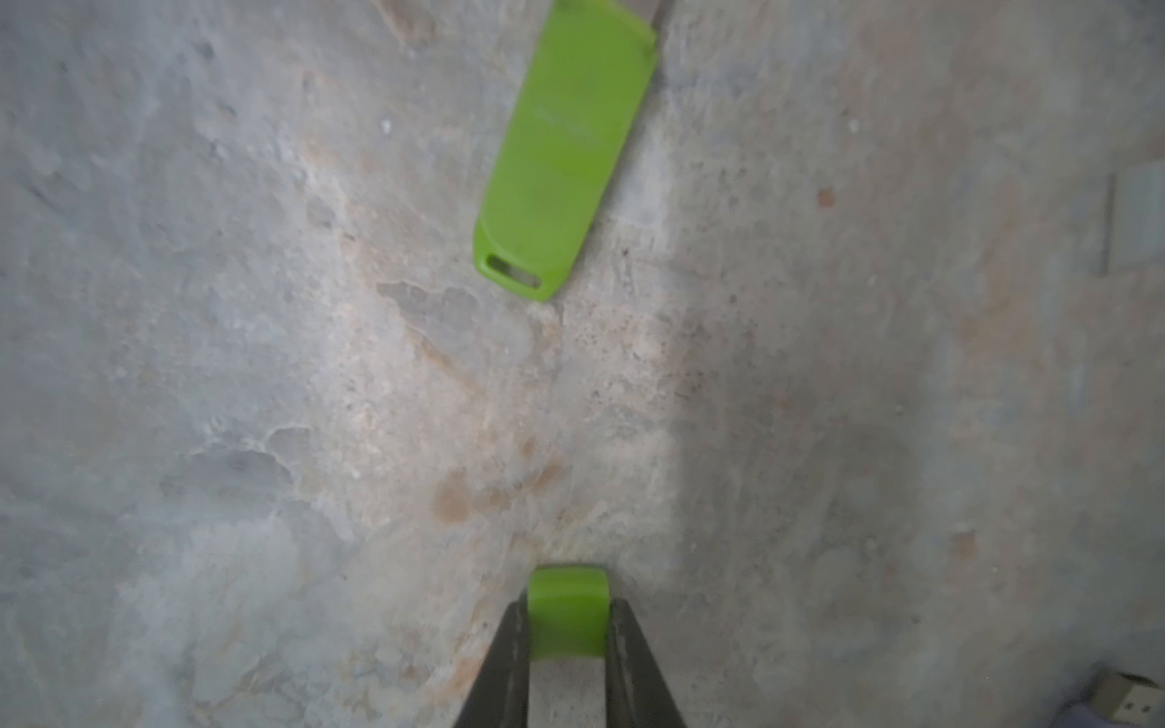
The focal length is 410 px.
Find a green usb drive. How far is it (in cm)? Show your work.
Location: (565, 144)
Opposite edges: (509, 121), (617, 160)
Size in the image = sqrt((617 - 509)^2 + (160 - 121)^2) = 115 px
True size ≈ 1.9 cm
Depth = focal length * true size / size in the image = 410 * 1.9 / 115 = 6.8 cm
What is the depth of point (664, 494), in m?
0.093
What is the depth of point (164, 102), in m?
0.071
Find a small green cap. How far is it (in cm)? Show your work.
Location: (568, 596)
Opposite edges: (527, 613), (609, 610)
Size in the image = sqrt((609 - 527)^2 + (613 - 610)^2) = 82 px
True size ≈ 1.7 cm
Depth = focal length * true size / size in the image = 410 * 1.7 / 82 = 8.5 cm
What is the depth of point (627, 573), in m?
0.097
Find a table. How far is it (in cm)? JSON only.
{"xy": [253, 377], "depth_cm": 8.3}
